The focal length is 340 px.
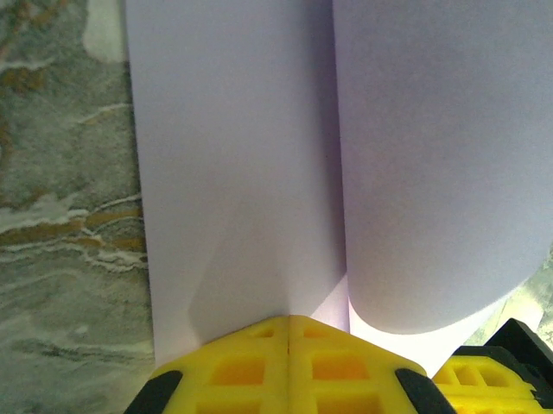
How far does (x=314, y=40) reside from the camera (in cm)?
6.4

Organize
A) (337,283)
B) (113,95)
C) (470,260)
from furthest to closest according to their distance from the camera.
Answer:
(337,283)
(470,260)
(113,95)

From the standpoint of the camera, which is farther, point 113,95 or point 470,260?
point 470,260

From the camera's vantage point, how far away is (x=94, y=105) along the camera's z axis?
0.156 ft

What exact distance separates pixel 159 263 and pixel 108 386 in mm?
26

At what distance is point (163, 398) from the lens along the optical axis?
56 millimetres

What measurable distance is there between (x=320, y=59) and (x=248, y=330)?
0.202ft

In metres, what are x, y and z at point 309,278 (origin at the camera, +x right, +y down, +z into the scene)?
(0.007, 0.018, 0.085)

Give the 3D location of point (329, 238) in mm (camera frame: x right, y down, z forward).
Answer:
(12, 8, 84)

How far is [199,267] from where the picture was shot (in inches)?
2.61

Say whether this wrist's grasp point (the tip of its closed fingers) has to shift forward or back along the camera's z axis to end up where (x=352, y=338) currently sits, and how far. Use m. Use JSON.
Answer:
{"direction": "back", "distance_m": 0.017}

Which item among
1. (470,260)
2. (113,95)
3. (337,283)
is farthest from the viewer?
(337,283)

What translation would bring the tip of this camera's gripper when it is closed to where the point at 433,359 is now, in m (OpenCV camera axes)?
(0.046, 0.012, 0.012)

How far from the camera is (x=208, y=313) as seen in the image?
71 millimetres

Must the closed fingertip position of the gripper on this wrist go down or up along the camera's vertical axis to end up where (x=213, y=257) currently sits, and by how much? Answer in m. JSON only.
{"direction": "up", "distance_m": 0.025}

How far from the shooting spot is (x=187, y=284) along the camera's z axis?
66 mm

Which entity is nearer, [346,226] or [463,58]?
[463,58]

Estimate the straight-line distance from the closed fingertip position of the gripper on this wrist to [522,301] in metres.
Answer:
0.36

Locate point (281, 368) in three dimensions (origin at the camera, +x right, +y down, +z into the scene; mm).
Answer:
(0, 31, 64)

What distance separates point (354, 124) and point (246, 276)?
0.126 feet

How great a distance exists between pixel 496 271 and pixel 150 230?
7.0cm

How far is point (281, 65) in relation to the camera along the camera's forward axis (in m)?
0.06

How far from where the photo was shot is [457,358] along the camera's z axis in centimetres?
14.5

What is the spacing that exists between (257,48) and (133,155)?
0.03 m

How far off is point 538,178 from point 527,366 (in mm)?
134

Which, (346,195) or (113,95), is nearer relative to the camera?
(113,95)

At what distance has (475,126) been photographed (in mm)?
55
